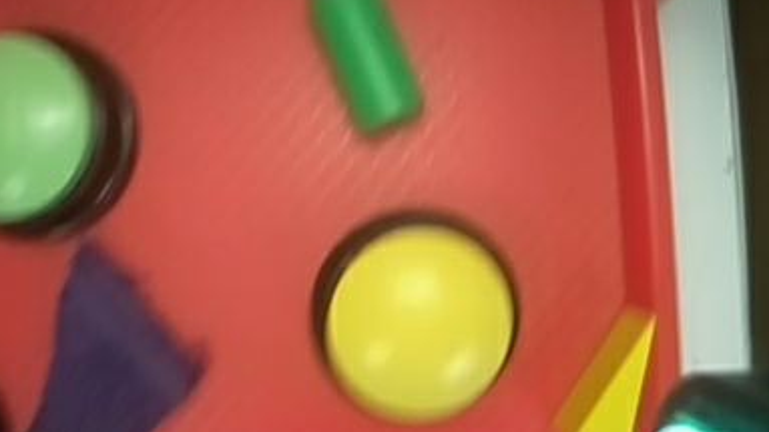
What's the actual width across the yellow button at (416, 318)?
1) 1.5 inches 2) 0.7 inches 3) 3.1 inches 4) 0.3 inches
3
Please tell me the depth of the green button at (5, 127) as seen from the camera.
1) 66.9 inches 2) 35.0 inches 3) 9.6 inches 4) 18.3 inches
3
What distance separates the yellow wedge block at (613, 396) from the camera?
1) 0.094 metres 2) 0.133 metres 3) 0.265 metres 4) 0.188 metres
3
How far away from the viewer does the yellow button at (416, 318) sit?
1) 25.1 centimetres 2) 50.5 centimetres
1
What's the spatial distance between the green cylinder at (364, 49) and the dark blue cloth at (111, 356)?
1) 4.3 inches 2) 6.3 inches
2
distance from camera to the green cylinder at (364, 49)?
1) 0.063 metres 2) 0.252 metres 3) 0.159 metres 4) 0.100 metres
2
